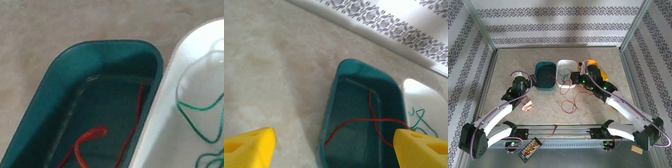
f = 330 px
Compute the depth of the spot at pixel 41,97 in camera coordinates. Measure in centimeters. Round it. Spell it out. Forty-four centimetres
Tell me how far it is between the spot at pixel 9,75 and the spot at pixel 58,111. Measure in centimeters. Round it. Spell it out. Eighteen centimetres
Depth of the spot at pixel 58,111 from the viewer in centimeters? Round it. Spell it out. Forty-six centimetres
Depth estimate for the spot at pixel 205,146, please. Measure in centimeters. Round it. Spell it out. Thirty-six centimetres
